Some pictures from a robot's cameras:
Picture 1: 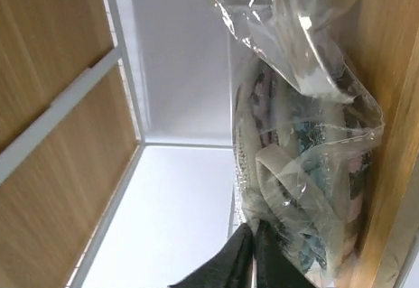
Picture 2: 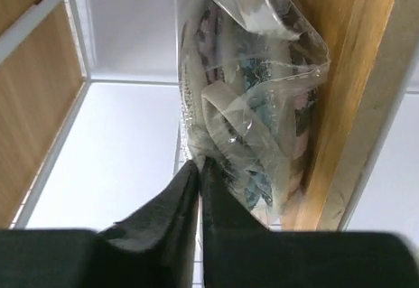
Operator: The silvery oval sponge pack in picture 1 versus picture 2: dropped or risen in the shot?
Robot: Dropped.
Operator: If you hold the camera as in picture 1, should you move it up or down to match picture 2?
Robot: Down.
